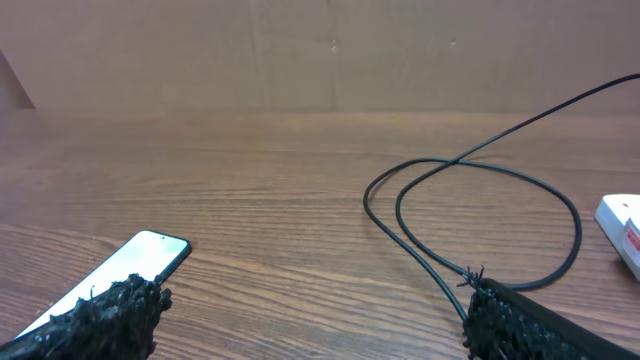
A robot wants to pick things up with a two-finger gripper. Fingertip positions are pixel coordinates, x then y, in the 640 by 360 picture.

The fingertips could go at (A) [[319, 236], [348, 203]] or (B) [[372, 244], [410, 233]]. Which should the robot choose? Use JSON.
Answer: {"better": "B", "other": "misses"}

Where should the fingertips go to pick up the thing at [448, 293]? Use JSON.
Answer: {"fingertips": [[380, 261], [405, 222]]}

